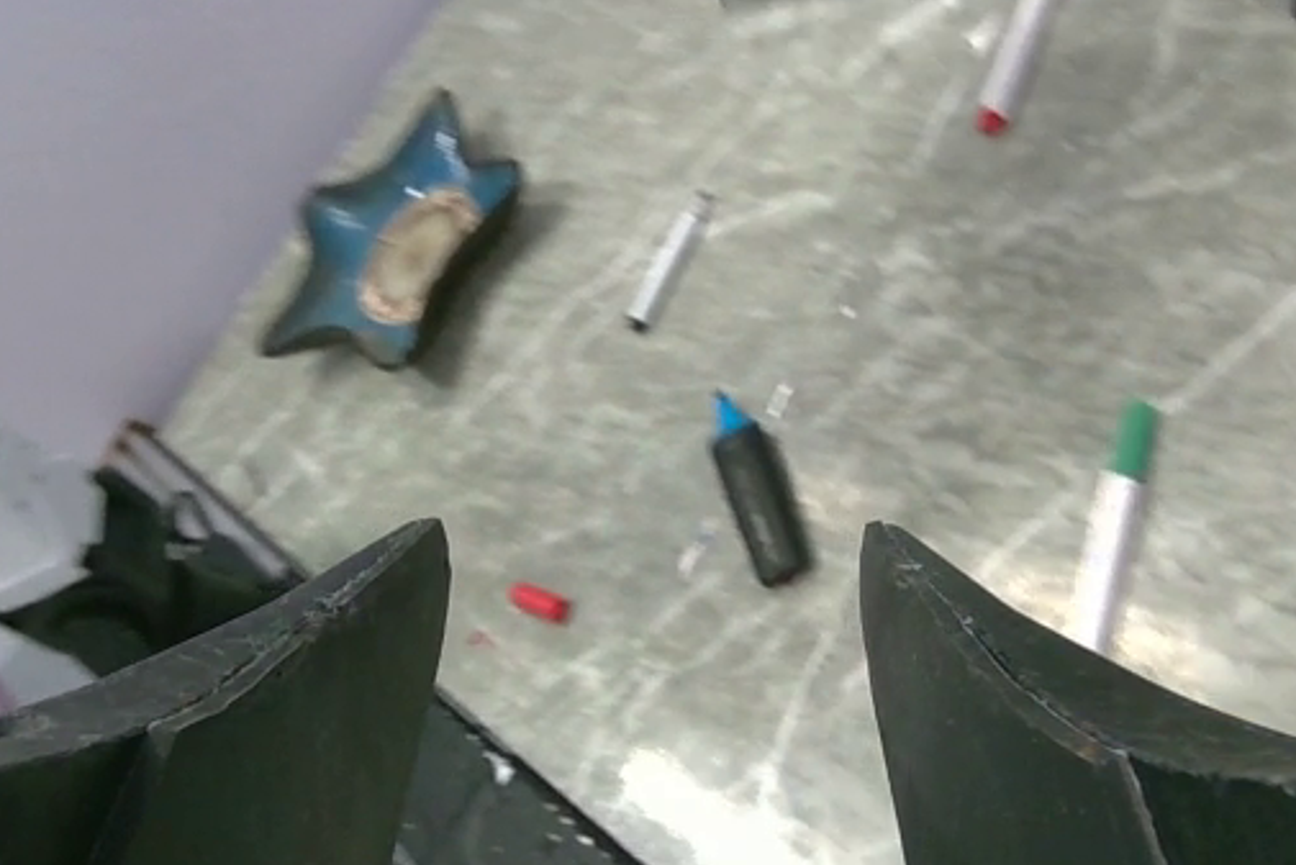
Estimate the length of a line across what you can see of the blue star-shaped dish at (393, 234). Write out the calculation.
True size ≈ 17.1 cm
Edges: (317, 346), (461, 127)
Size in the image = √((461 − 317)² + (346 − 127)²) = 262 px
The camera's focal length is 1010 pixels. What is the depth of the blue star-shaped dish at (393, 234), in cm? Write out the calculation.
Depth = focal length × true size ÷ size in the image = 1010 × 17.1 ÷ 262 = 65.9 cm
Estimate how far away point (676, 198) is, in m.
0.571
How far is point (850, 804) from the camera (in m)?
0.377
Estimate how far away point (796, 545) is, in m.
0.426
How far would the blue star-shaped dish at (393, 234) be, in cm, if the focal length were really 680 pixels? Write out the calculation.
Depth = focal length × true size ÷ size in the image = 680 × 17.1 ÷ 262 = 44.4 cm
